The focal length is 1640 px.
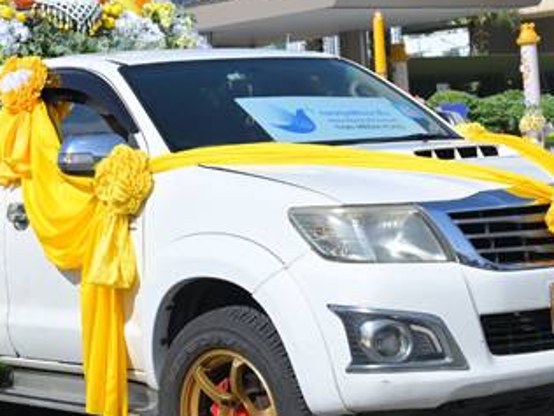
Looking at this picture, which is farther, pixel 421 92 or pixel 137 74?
pixel 421 92

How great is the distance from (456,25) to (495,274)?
68.6m

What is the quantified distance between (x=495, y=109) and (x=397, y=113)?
103 feet

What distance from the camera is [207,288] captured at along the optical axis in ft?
21.9

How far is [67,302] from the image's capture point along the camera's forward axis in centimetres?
718

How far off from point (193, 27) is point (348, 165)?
311cm

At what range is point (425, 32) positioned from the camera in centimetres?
7585

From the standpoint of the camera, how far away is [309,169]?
6.52m

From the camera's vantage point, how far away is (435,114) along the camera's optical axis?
8.17 meters

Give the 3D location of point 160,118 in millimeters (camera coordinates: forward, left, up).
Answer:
(7179, 510, 391)

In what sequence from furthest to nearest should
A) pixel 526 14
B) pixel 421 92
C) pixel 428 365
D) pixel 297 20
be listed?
pixel 526 14 > pixel 421 92 > pixel 297 20 > pixel 428 365

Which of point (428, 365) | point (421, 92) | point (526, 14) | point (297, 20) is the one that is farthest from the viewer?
point (526, 14)

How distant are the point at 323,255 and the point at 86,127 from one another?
6.24 feet

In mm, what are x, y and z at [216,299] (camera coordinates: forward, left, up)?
(6728, 247, -372)

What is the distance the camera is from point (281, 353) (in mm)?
6140

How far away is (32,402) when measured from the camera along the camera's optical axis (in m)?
7.47

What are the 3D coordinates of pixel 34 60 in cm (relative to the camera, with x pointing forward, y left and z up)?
(747, 111, 67)

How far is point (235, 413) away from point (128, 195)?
3.33ft

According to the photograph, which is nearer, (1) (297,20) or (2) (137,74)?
(2) (137,74)

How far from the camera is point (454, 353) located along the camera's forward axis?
19.7 feet

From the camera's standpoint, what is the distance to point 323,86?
25.8 ft

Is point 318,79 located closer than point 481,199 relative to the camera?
No

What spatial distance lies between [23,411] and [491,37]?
70221mm
